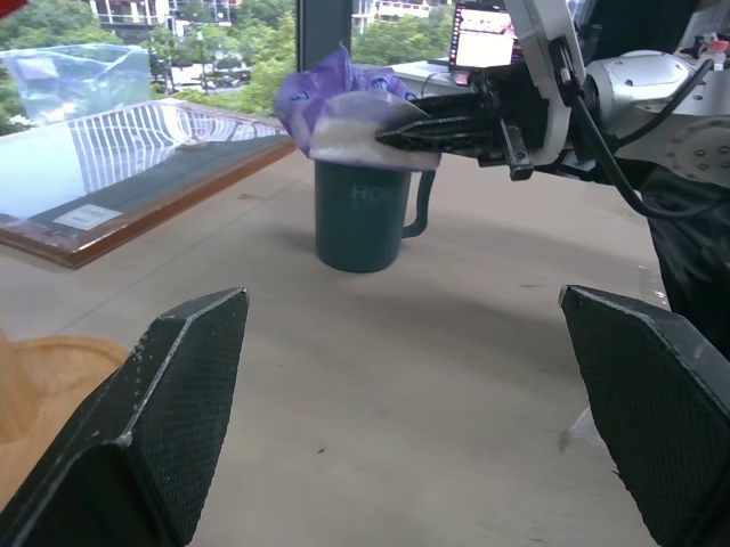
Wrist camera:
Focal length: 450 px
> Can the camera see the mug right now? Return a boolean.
true
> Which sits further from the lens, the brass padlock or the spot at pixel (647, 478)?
no brass padlock in view
